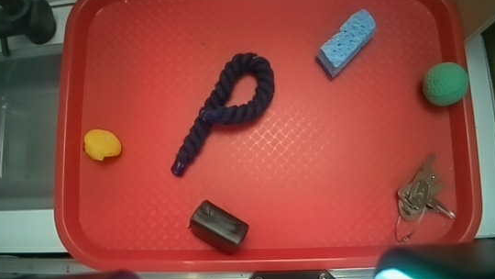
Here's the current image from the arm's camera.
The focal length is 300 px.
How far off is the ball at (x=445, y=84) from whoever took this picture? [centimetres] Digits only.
27.4
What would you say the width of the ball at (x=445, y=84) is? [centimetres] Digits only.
4.0
